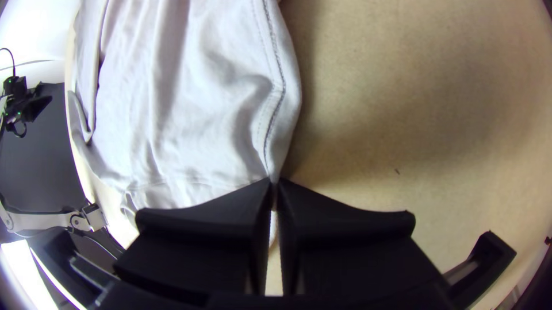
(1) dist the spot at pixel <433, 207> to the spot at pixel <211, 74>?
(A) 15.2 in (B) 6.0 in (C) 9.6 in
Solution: B
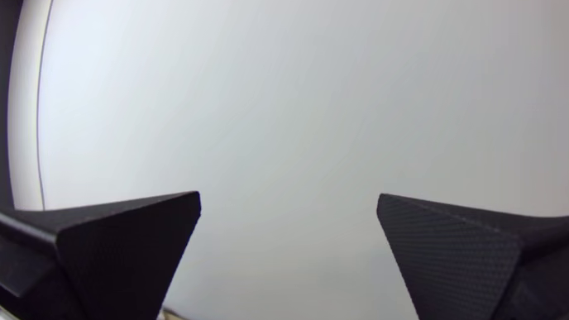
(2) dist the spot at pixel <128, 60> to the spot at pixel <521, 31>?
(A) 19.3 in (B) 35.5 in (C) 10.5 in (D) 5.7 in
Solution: B
